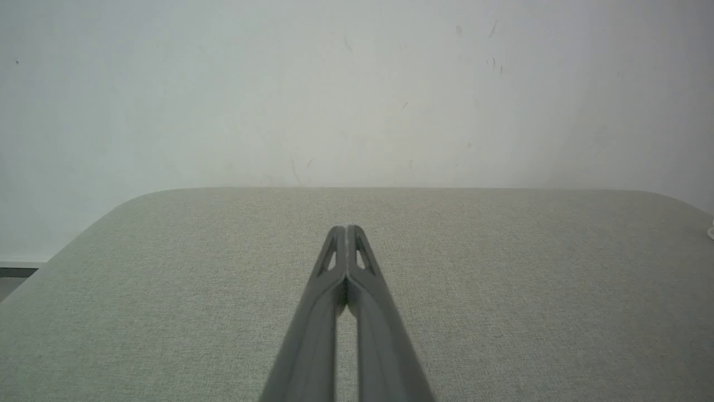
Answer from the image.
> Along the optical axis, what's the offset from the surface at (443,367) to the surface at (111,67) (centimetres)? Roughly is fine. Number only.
29
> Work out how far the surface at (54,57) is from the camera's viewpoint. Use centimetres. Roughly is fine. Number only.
48
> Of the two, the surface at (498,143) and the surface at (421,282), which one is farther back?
surface at (498,143)
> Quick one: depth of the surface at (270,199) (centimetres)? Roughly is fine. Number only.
44
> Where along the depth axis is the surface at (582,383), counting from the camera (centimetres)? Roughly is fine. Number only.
20
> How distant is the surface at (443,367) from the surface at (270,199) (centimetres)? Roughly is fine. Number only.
33
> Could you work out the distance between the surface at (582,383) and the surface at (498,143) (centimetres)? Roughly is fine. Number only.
50
